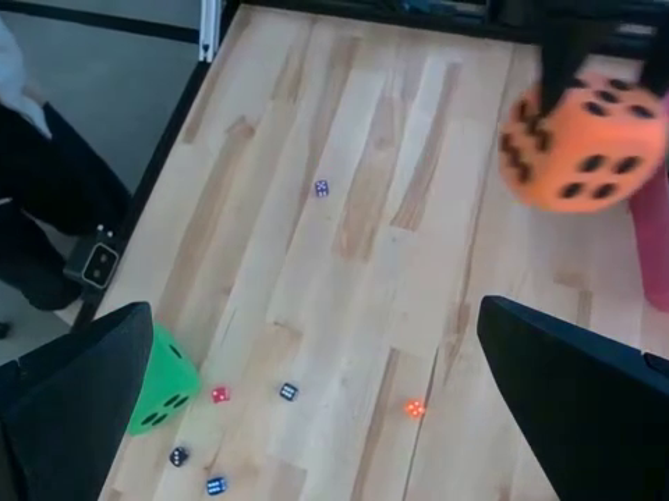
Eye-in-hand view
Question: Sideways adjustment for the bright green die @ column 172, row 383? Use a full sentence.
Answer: The arm's lateral step to align the jaws with the bright green die @ column 172, row 383 is 11.3 centimeters to the left.

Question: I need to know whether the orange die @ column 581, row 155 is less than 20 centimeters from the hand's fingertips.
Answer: no

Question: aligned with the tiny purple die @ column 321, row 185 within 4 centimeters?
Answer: no

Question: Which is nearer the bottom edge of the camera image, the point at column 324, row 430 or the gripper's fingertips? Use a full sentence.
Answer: The point at column 324, row 430 is closer to the bottom edge than the gripper's fingertips.

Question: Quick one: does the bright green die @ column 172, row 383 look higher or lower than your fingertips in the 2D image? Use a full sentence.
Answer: In the 2D image, the bright green die @ column 172, row 383 appears lower than the fingertips.

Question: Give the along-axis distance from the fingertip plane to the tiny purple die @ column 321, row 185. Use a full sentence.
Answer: Counting only the direction the gripper points, the tiny purple die @ column 321, row 185 is ahead of the jaw tips by 42.4 centimeters.

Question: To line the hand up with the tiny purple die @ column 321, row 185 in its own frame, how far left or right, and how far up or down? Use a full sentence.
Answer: The gripper should go 3.3 centimeters to the right and 6.3 centimeters down.

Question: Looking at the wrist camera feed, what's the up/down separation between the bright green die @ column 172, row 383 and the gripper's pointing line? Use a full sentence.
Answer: The vertical component of the bright green die @ column 172, row 383's offset from the gripper axis, in the wrist image, is 20.9 centimeters down.

